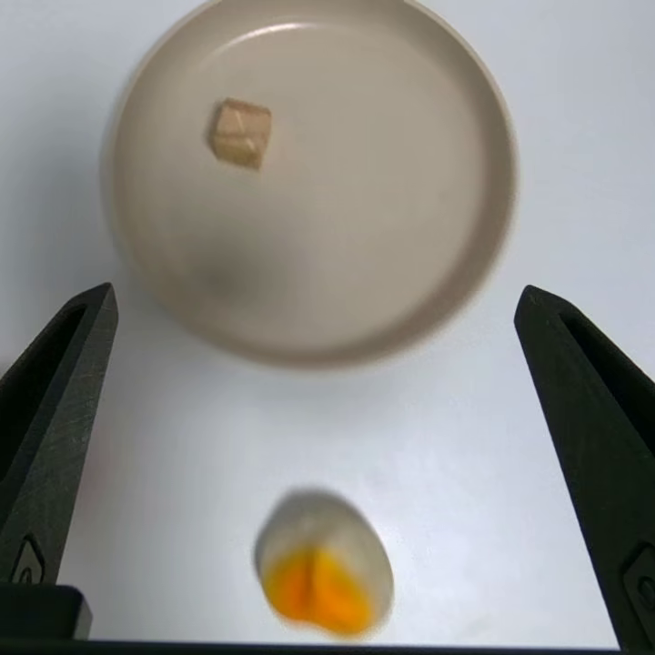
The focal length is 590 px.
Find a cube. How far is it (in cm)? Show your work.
Location: (240, 135)
Endpoints: (231, 164), (247, 102)
Size in the image = √((247 - 231)² + (164 - 102)²) = 64 px
Real size ≈ 3.4 cm
Depth = focal length · real size / size in the image = 590 · 3.4 / 64 = 31.3 cm
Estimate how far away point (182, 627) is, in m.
0.32
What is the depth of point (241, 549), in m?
0.32
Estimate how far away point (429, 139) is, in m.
0.34
